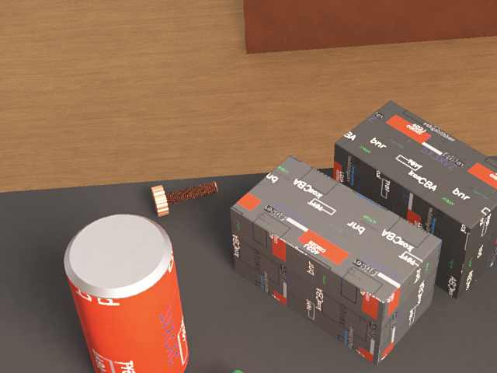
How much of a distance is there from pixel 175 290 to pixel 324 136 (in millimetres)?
1569

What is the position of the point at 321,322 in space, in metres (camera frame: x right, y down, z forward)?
(0.052, 0.097, 0.666)

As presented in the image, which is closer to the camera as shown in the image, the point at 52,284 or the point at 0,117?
the point at 52,284

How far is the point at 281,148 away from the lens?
2.114 metres

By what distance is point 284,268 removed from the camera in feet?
2.151

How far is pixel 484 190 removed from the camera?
649 millimetres

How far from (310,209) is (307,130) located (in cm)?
150.8

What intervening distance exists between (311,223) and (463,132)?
1.553 m

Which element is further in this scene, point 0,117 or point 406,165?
point 0,117

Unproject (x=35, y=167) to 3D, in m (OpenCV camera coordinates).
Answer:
(-0.477, -0.043, 2.104)

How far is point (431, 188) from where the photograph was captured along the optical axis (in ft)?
2.142

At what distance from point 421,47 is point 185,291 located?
1.759 m

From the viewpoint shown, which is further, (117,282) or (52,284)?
(52,284)

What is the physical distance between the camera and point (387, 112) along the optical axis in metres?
0.708

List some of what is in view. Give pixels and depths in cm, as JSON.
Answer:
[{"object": "can", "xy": [127, 295], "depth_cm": 55.2}]

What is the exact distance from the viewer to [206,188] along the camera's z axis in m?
0.750

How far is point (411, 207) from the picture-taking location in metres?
0.663

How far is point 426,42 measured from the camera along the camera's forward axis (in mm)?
2350
